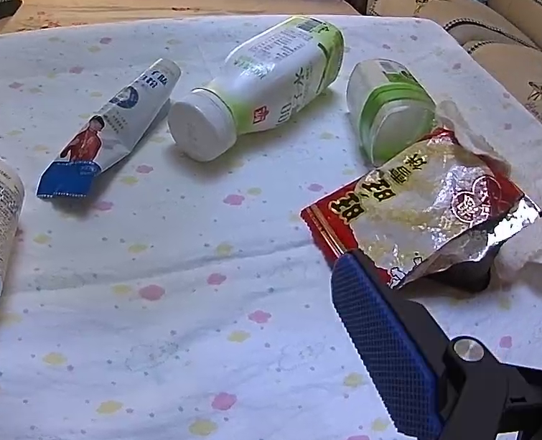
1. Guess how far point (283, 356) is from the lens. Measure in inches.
About 7.0 in.
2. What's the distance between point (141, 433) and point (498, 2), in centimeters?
About 226.5 cm.
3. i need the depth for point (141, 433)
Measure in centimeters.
About 14.3 cm.
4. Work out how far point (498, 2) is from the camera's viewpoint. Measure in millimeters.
About 1757 mm.
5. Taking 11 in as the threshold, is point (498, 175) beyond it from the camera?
No.
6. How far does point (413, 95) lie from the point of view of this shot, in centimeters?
About 26.0 cm.
